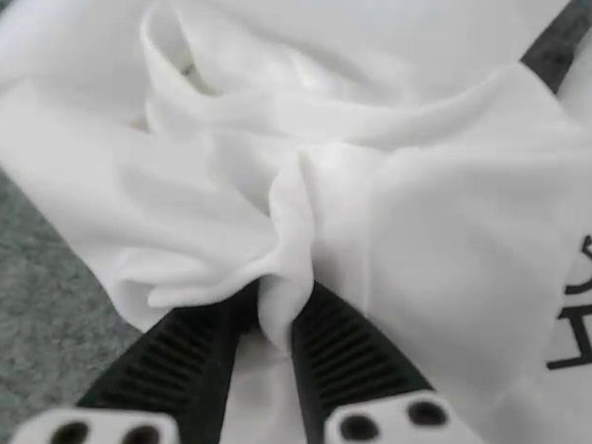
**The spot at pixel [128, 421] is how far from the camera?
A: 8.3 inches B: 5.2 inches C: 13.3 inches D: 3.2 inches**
D

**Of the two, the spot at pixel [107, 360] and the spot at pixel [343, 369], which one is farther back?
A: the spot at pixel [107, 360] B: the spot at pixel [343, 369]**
A

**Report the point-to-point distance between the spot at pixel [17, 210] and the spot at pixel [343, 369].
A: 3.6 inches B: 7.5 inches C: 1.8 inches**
A

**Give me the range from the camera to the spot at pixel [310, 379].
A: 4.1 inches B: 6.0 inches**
A

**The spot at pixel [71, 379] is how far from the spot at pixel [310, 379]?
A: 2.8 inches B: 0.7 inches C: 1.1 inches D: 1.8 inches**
A

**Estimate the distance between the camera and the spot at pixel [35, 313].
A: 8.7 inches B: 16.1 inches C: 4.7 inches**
C

